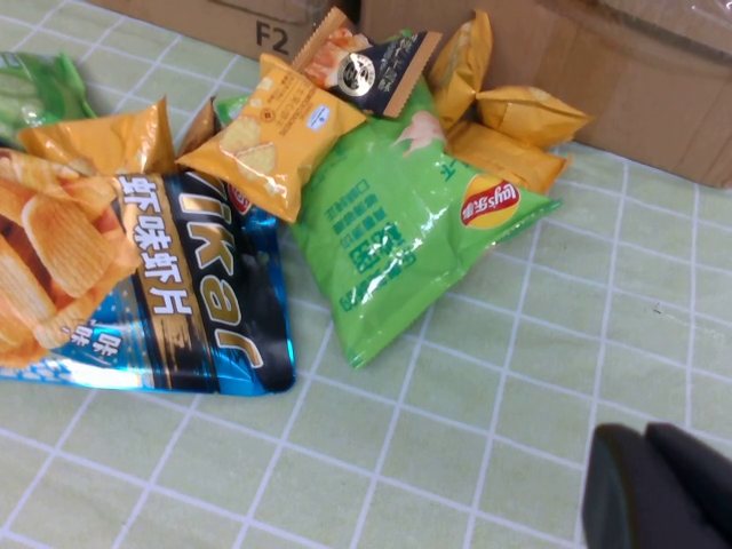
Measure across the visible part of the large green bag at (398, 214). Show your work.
True span ≈ 9.9 cm
Edge pixels: (338, 142), (455, 283)
Span in pixels = √((455 − 338)² + (283 − 142)²) = 183 px
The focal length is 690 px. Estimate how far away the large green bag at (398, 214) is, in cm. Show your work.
Depth = focal length × true span ÷ span in pixels = 690 × 9.9 ÷ 183 = 37.3 cm
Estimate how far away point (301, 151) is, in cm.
36.4
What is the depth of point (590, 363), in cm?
38.4
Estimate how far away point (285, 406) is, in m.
0.351
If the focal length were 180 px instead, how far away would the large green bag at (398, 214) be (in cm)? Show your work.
Depth = focal length × true span ÷ span in pixels = 180 × 9.9 ÷ 183 = 9.7 cm
